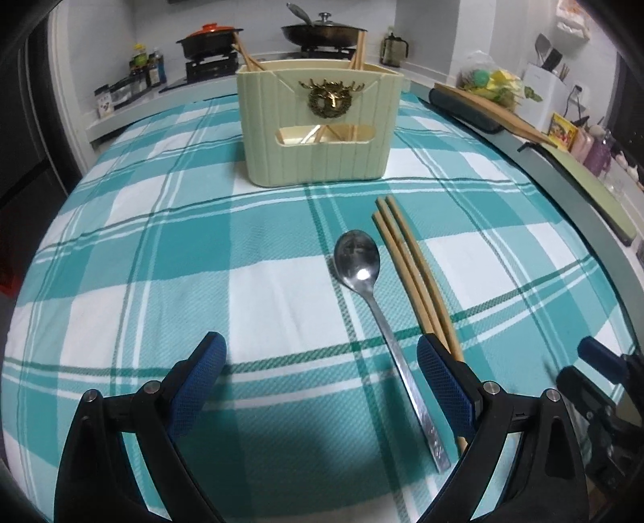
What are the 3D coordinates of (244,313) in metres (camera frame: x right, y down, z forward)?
(-0.051, 0.032, 0.159)

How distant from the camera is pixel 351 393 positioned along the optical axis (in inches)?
5.09

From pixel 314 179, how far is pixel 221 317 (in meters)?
0.169

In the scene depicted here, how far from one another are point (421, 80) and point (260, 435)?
3.118ft

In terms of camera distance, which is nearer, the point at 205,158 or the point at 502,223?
the point at 502,223

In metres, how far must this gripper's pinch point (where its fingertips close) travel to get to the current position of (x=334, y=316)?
0.032

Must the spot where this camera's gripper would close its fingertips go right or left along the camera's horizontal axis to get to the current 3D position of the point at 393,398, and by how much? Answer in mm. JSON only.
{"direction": "right", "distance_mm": 43}

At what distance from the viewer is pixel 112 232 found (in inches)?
8.12

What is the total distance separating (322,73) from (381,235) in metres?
0.151

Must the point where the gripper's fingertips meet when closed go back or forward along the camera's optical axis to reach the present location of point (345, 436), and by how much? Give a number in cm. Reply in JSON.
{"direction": "back", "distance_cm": 1.8}

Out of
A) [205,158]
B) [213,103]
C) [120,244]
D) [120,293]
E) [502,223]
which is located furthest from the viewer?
[213,103]

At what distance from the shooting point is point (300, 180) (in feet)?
0.814

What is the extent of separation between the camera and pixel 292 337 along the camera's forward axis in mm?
151

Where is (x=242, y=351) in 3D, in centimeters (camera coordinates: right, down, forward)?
(-4.8, 5.2, 14.3)

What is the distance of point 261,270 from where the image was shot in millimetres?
182

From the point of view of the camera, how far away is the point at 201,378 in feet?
0.281

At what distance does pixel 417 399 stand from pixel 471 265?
0.131 m

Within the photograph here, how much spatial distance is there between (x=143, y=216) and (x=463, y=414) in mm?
310

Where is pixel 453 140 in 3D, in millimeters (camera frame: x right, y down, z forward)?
(254, -239, 378)

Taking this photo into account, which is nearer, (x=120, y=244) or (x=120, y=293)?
(x=120, y=293)

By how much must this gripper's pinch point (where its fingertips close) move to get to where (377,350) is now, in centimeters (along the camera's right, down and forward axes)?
(3.6, 1.8, 1.6)

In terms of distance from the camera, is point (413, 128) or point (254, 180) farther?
point (413, 128)

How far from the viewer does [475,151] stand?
0.360 meters

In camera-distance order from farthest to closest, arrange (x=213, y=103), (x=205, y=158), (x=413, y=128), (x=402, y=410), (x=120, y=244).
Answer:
(x=213, y=103) → (x=413, y=128) → (x=205, y=158) → (x=120, y=244) → (x=402, y=410)

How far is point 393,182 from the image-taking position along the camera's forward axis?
263 millimetres

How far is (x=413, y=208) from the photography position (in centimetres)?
23.8

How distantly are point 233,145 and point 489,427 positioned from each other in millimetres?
393
